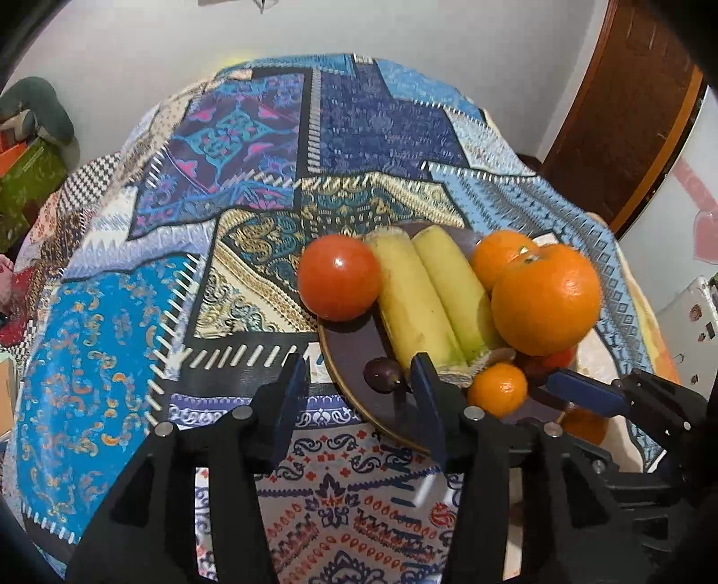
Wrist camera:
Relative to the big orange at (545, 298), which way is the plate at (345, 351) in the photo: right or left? left
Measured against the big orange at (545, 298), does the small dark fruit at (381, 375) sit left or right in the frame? left
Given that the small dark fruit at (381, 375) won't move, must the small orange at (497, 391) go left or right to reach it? left
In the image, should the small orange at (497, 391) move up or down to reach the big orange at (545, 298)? up
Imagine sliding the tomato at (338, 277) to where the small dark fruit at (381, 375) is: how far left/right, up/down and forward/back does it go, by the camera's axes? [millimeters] right: 21 millimeters / down: 50 millimeters / back: 2 millimeters
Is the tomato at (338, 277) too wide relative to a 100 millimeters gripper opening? nope
